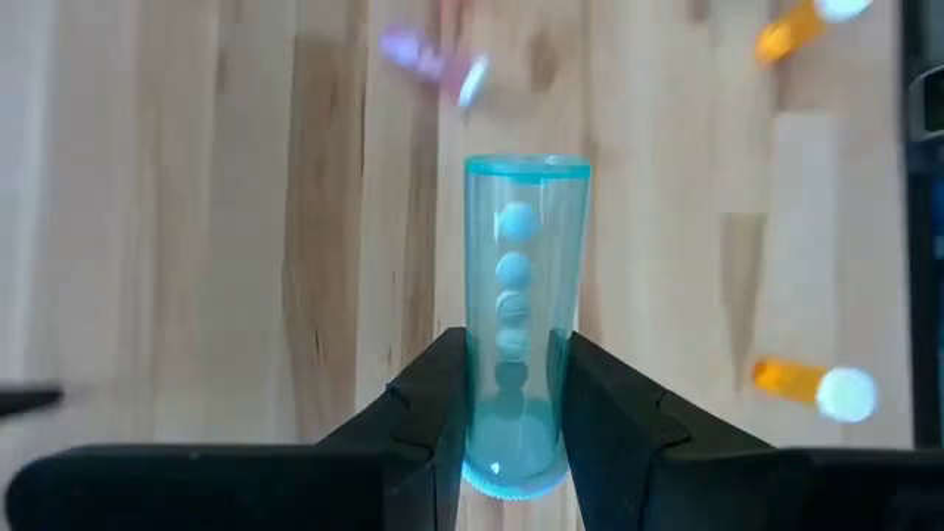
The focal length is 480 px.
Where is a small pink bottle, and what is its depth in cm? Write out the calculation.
Pixel: (457, 71)
Endpoints: (386, 30), (481, 87)
Apparent size = √((481 - 386)² + (87 - 30)²) = 111 px
Actual size ≈ 6.8 cm
Depth = focal length · actual size / apparent size = 480 · 6.8 / 111 = 29.4 cm
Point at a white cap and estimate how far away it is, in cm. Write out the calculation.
Pixel: (847, 393)
Endpoints: (846, 368), (846, 422)
Apparent size = 422 - 368 = 54 px
Actual size ≈ 2.8 cm
Depth = focal length · actual size / apparent size = 480 · 2.8 / 54 = 24.9 cm
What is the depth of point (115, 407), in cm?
26.6
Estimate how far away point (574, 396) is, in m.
0.089
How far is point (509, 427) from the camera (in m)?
0.092
